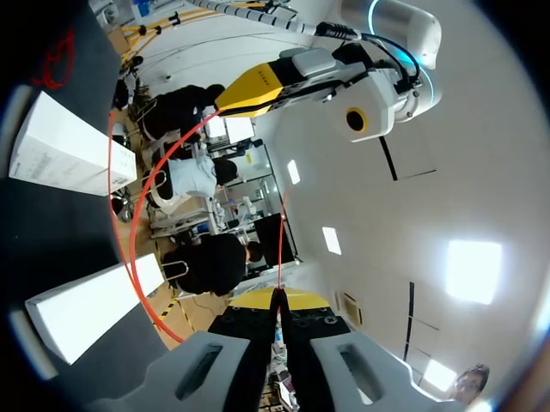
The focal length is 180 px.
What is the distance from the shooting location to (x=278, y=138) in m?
5.224

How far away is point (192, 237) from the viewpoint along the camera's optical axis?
104.17 inches

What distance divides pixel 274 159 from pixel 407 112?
587.2cm

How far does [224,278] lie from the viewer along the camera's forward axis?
1139 mm

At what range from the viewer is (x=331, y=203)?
331.9 centimetres

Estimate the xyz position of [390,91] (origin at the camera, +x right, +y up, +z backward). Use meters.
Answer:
(0.107, 0.115, -0.122)

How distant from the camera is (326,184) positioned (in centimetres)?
327.9

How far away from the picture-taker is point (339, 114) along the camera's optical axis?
0.173 m

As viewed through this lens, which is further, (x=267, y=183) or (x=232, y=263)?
(x=267, y=183)

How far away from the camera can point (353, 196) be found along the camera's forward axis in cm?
255.3

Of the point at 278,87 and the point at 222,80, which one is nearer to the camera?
the point at 278,87

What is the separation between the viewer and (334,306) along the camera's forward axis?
433.1cm

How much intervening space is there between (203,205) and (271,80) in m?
1.771

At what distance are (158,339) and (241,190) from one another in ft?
18.525

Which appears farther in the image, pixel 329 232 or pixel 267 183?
pixel 267 183

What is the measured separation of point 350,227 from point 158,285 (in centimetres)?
296.9

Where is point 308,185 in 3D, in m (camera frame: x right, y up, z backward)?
(0.659, 0.557, -4.145)

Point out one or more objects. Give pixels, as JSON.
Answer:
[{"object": "white box", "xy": [94, 305]}]
